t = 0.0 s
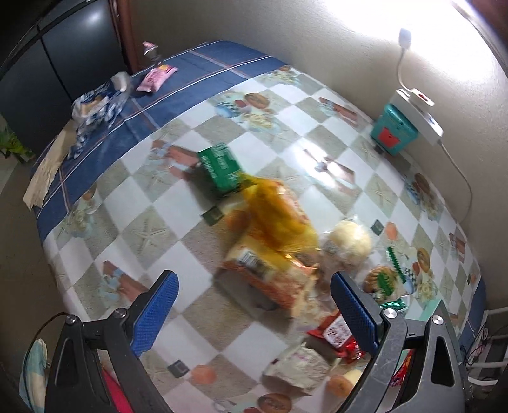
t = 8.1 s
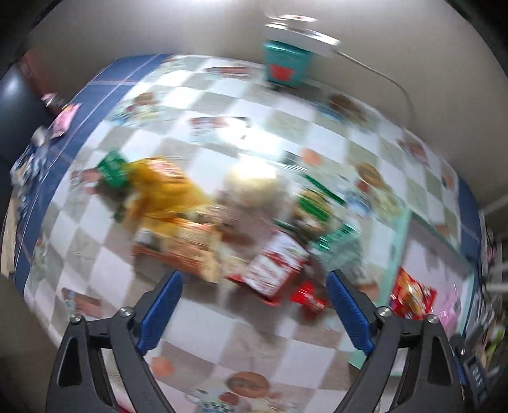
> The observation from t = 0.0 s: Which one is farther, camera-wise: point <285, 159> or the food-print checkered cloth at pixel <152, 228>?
point <285, 159>
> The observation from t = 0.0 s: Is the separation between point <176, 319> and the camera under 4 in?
no
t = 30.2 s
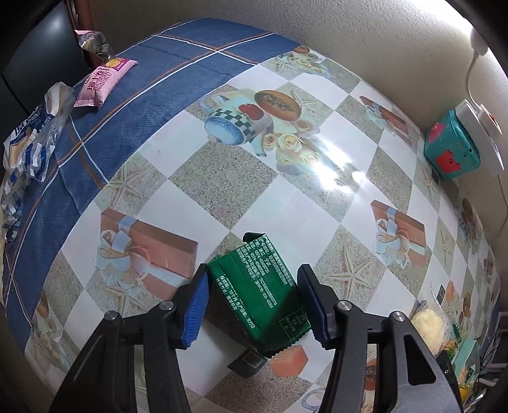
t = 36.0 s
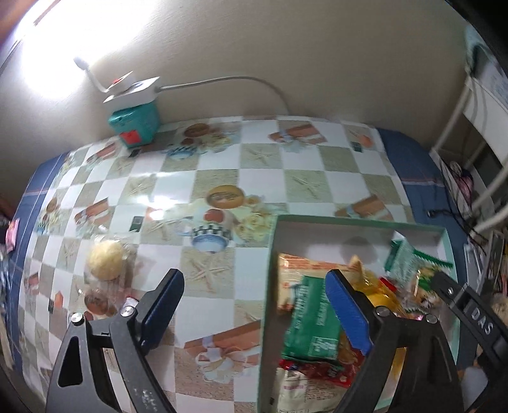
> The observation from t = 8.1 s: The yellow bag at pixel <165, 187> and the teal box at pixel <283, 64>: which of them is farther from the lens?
teal box
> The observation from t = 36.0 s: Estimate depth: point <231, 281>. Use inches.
8.3
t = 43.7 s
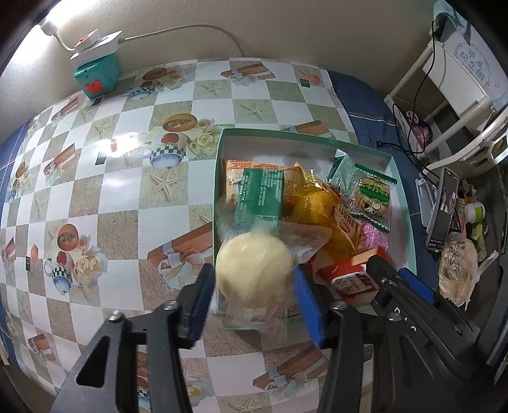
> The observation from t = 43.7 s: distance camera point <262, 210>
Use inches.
6.7
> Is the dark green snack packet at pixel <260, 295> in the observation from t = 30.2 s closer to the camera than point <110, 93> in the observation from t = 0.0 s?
yes
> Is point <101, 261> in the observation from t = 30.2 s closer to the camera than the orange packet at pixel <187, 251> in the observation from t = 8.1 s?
yes
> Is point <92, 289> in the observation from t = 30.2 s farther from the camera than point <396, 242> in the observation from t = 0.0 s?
no
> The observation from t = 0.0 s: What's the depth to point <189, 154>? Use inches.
10.7
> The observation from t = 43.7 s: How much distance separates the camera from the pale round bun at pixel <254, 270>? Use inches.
4.4
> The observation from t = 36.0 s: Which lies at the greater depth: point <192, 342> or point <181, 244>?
point <181, 244>
